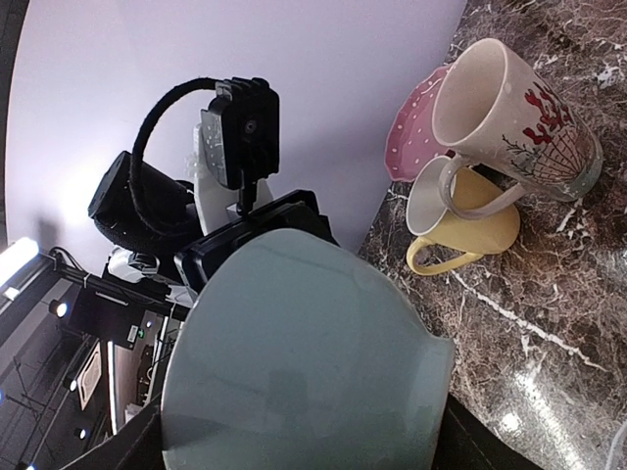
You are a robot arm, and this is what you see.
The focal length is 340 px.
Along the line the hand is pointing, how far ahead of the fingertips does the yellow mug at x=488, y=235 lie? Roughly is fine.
19 cm

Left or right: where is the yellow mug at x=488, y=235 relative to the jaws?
Right

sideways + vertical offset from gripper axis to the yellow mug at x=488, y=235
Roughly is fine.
Right by 17 cm, then down by 3 cm

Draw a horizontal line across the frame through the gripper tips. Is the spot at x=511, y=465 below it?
Yes

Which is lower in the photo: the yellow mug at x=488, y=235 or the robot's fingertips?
The robot's fingertips

